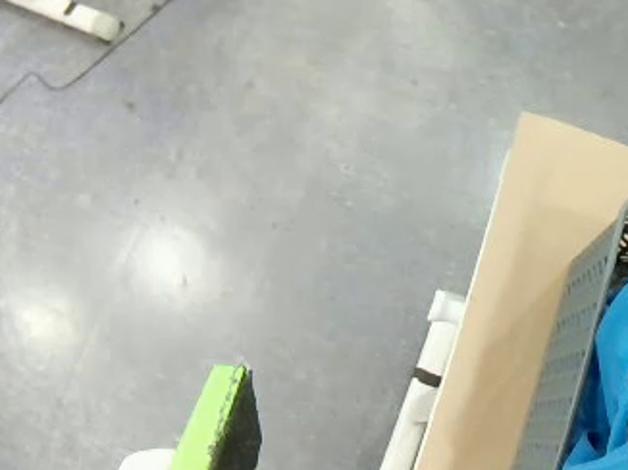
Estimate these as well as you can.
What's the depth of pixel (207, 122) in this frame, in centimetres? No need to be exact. The depth is 154 cm.
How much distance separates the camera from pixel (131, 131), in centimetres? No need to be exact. 154 cm.
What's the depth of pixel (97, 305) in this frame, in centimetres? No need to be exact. 144 cm.
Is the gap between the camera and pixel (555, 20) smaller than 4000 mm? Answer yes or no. yes
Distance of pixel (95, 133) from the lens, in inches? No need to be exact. 60 in from the camera.
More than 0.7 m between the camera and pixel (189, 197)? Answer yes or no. yes
